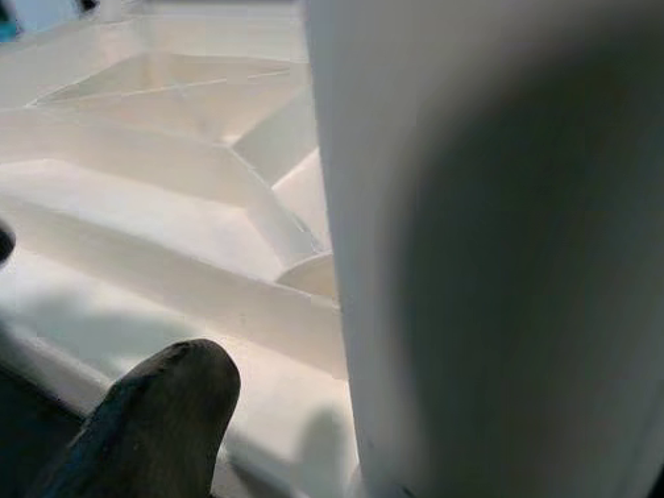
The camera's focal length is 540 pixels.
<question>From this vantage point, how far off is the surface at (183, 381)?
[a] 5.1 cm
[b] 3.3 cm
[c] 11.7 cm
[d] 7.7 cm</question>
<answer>d</answer>
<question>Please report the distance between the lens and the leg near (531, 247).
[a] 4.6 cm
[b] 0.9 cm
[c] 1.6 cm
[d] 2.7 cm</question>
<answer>a</answer>
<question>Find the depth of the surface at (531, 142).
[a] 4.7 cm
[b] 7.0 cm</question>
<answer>a</answer>
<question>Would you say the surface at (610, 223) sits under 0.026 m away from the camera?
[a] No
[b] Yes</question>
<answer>a</answer>
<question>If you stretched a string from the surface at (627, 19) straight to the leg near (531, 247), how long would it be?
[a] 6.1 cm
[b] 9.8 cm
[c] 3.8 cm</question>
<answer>c</answer>
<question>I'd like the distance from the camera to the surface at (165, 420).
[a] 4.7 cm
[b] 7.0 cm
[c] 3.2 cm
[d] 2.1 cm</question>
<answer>b</answer>
